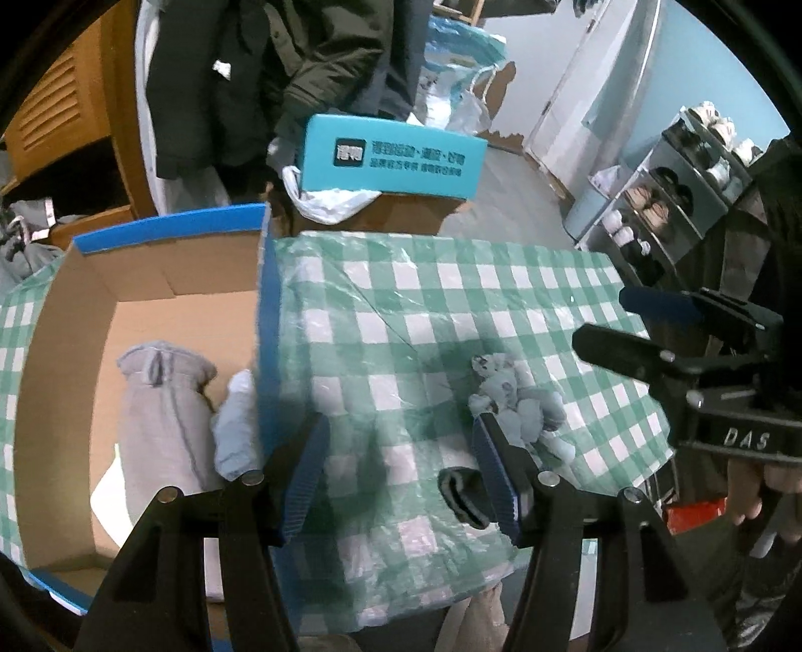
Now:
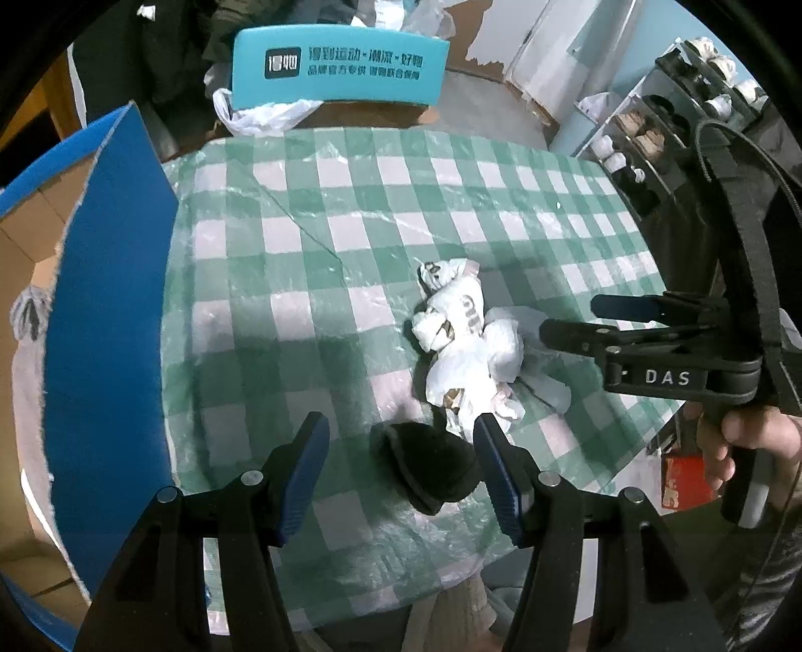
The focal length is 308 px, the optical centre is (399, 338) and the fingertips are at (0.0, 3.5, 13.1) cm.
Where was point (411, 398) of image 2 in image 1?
[466, 453]
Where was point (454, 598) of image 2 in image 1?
[480, 611]
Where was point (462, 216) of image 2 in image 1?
[500, 315]
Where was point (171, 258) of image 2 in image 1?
[283, 335]
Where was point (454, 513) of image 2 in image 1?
[494, 531]
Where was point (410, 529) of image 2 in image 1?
[463, 543]
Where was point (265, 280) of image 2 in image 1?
[364, 364]
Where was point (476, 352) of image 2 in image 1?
[511, 422]
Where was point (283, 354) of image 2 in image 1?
[379, 420]
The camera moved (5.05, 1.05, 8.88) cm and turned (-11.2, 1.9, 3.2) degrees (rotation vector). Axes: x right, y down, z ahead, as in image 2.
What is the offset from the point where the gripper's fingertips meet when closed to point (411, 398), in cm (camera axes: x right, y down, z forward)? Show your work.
Match in image 1: (466, 453)
Lens distortion: too large to triangulate
Depth: about 20.8 cm
Right of the camera = (x - centre x) * depth / focal length = (411 - 399) * 20.8 / 308 = 0.8 cm
Down from the camera = (y - centre y) * depth / focal length = (398 - 338) * 20.8 / 308 = 4.1 cm
Offset = (right, down, depth) - fingertips = (0.8, 4.1, 20.8) - (0.0, 3.5, 13.1) = (0.8, 0.6, 7.7) cm
If I closed now, would that point be between the fingertips? no
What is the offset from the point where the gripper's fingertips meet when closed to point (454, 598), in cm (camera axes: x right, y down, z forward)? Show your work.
Match in image 1: (480, 611)
Lens distortion: too large to triangulate
Depth: about 23.3 cm
Right of the camera: about 5.8 cm
Down from the camera: about 27.3 cm
Offset = (right, down, depth) - fingertips = (5.8, 27.3, 23.3) - (0.0, 3.5, 13.1) = (5.8, 23.8, 10.2) cm
If I closed now, would that point be between the fingertips? no
